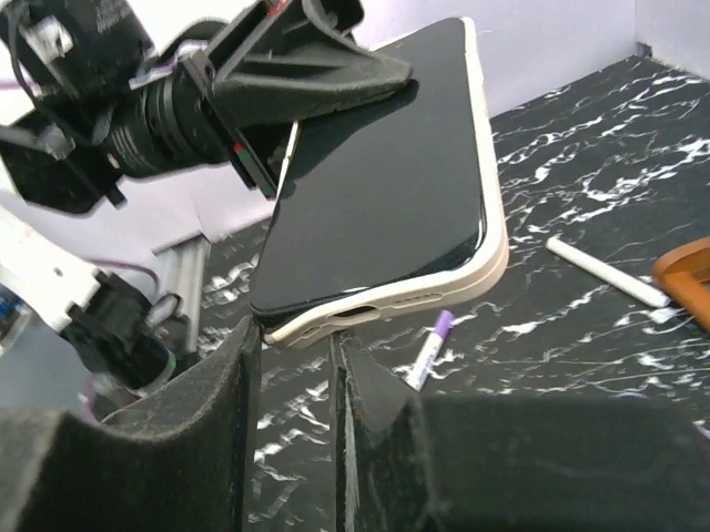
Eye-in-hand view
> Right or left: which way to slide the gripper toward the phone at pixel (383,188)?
right
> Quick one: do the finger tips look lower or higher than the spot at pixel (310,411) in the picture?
higher
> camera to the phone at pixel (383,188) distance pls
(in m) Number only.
0.141
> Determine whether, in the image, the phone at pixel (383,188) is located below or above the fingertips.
above
